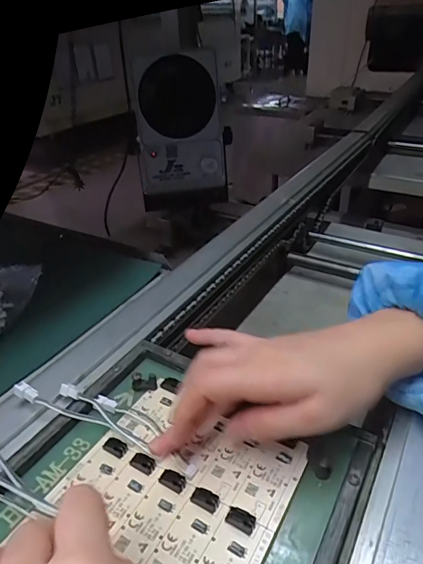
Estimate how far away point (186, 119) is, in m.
0.658
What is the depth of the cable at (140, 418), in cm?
29.7
